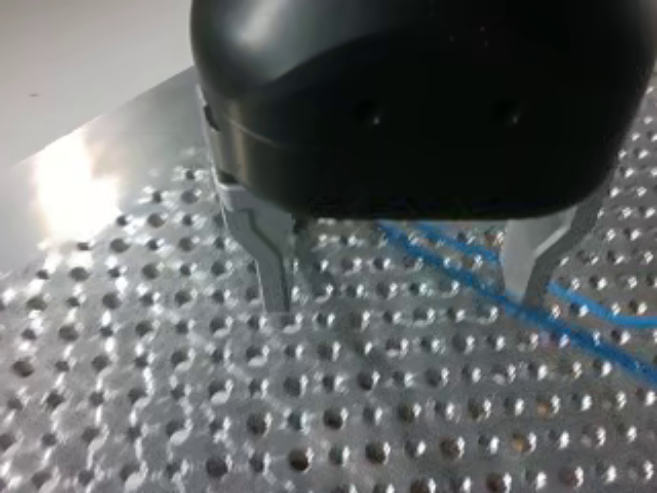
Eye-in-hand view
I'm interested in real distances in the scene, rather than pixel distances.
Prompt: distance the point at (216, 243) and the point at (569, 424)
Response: 6.5 in

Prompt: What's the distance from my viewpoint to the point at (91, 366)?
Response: 9.5 in

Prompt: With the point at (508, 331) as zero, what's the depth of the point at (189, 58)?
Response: 4.0 in

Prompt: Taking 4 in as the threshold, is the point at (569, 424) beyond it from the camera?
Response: yes

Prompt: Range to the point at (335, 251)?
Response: 11.1 in

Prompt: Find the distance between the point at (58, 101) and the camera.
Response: 13.1 in

